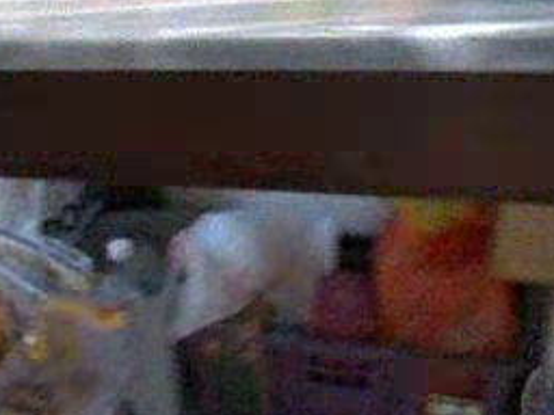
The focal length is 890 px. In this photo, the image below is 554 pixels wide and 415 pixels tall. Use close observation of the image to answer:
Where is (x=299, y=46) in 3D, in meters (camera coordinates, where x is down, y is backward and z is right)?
(-0.070, -0.399, 0.009)

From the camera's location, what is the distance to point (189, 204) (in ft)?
3.879

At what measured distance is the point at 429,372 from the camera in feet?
3.362

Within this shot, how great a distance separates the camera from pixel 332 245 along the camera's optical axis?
46.11 inches

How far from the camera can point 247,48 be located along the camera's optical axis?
40.6 centimetres

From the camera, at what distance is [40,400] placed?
0.987 meters

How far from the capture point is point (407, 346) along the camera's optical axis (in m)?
1.030

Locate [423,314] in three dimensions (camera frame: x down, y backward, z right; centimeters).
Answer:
(12.3, -101.1, 16.5)

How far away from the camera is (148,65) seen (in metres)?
0.423

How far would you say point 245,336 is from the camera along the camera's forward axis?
1.068 metres

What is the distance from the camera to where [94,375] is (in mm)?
972
